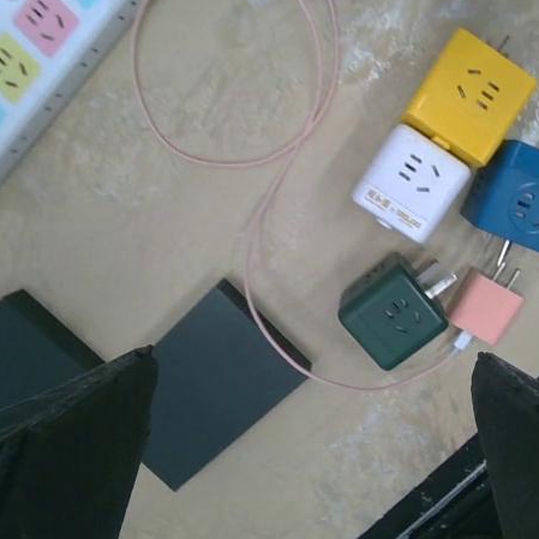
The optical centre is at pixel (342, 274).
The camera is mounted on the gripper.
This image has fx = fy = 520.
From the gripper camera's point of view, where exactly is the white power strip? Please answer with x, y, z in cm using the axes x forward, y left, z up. 34.0, 21.1, 15.5
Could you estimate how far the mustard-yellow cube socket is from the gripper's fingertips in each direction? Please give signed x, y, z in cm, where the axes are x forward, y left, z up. 15.5, -8.8, 13.3
